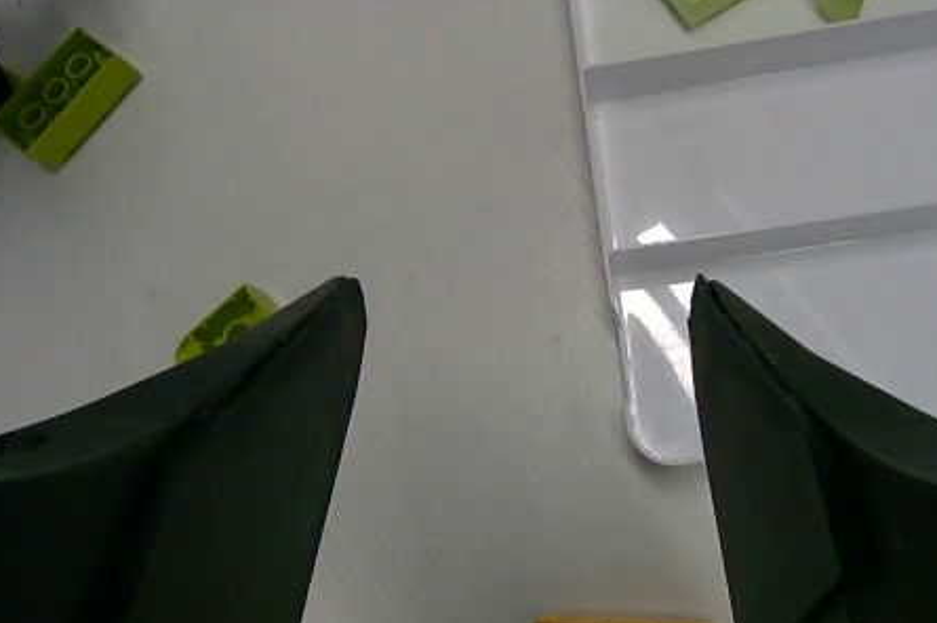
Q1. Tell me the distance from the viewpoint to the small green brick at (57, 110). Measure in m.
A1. 0.397m.

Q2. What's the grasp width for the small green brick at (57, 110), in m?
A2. 0.039m.

